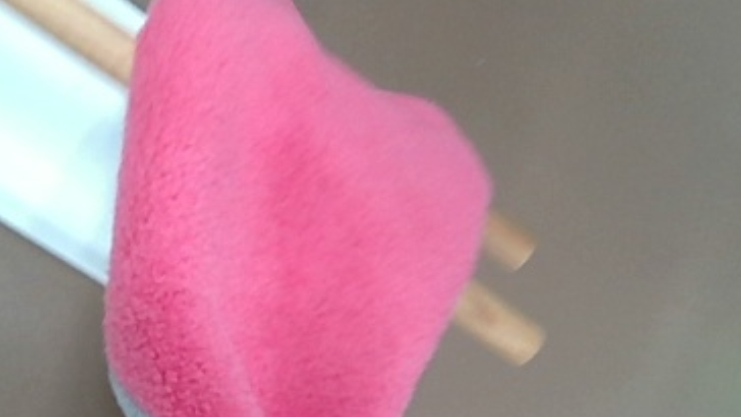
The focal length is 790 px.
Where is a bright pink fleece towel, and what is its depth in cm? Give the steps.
Location: (306, 204)
Edge pixels: (119, 188), (439, 334)
Span in pixels = √((439 − 119)² + (334 − 188)²) = 352 px
Actual span ≈ 8.7 cm
Distance from the camera = focal length × actual span / span in pixels = 790 × 8.7 / 352 = 19.5 cm
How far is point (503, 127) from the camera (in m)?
0.424
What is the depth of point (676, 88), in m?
0.486
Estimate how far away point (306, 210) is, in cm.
19.6
